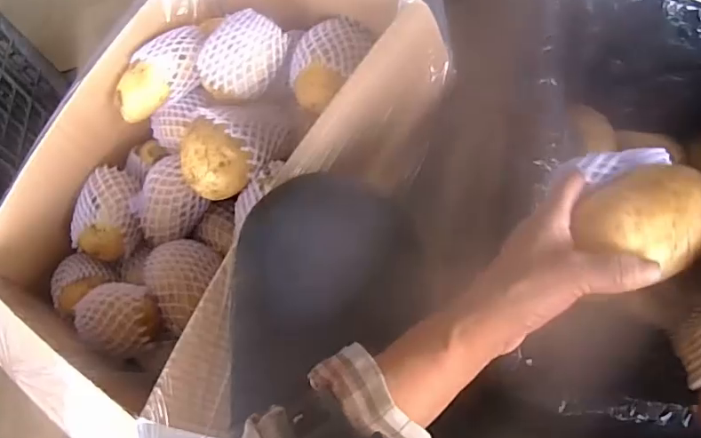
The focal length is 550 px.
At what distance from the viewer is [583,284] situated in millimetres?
291

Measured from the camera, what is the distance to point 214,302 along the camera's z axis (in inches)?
16.21

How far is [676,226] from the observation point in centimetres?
30.0

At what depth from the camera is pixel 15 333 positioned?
452 millimetres

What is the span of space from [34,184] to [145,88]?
6.19 inches

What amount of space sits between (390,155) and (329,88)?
96mm

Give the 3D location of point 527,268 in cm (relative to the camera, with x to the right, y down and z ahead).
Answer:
(9.9, 2.6, 29.4)

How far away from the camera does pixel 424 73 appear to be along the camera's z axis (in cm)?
51.9

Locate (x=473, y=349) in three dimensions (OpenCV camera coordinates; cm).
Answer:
(6.9, 7.3, 29.5)

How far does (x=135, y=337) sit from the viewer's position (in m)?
0.496

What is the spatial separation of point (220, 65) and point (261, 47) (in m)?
0.045

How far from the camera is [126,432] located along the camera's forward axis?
0.390 m

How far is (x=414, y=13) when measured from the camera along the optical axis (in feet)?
1.601

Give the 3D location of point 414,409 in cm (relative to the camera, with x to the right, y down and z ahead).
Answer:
(3.6, 10.8, 29.8)

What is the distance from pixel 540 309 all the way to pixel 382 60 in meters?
0.279

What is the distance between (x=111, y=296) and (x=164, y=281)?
0.059 m

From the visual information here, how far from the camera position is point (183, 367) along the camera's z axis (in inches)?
15.72
